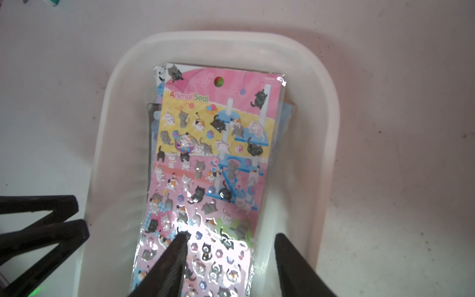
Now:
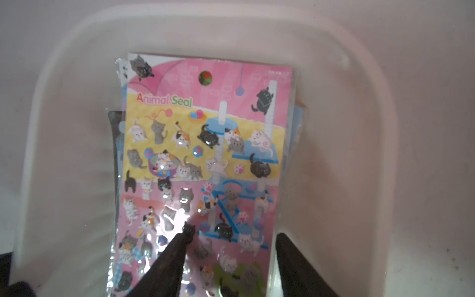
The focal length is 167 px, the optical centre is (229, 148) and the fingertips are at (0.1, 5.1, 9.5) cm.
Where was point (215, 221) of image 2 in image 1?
[219, 186]
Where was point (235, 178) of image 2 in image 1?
[235, 155]
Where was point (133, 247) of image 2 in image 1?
[160, 201]
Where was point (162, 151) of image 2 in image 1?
[184, 133]
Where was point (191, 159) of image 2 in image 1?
[205, 140]
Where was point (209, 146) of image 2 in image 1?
[218, 130]
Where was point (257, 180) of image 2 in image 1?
[252, 157]
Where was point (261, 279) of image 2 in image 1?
[250, 231]
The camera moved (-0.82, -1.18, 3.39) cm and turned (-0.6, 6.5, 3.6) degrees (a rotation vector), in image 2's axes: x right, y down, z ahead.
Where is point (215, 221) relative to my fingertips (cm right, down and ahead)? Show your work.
Same point in image 1: (219, 186)
Lens distortion: small
With the camera's turn undone = (219, 186) rotated by (0.6, -6.5, -3.6) degrees = (202, 186)
Disparity in y = 186 − 221 = -35 px
Pixels from centre = 186 − 148 = 38 px
Depth = (focal length × move down − pixels from centre × move ahead) ÷ disparity = (167 × (-1.18) − 38 × 3.39) ÷ (-35) = (-197.06 − 128.82) ÷ (-35) = -325.88 ÷ (-35) = 9.3 cm
Right of the camera ≈ -0.8 cm
Down from the camera ≈ 3.8 cm
Offset = (right, down, depth) − fingertips = (-0.8, 3.8, 9.3) − (0.1, 5.1, 9.5) = (-0.9, -1.3, -0.2) cm
Between the fingers? maybe
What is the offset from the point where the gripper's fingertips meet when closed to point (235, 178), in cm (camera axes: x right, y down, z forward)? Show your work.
Same point in image 1: (235, 155)
Lens distortion: small
With the camera's turn undone = (235, 155) rotated by (0.6, -6.5, -3.6) degrees = (216, 153)
Disparity in y = 153 − 178 = -25 px
Pixels from centre = 153 − 148 = 5 px
Depth = (focal length × move down − pixels from centre × move ahead) ÷ disparity = (167 × (-1.18) − 5 × 3.39) ÷ (-25) = (-197.06 − 16.95) ÷ (-25) = -214.01 ÷ (-25) = 8.6 cm
Right of the camera = (x − centre x) × depth ÷ focal length = (235 − 229) × 8.6 ÷ 167 = 0.3 cm
Down from the camera = (y − centre y) × depth ÷ focal length = (178 − 148) × 8.6 ÷ 167 = 1.5 cm
Offset = (right, down, depth) − fingertips = (0.3, 1.5, 8.6) − (0.1, 5.1, 9.5) = (0.2, -3.6, -0.9) cm
Between the fingers? no
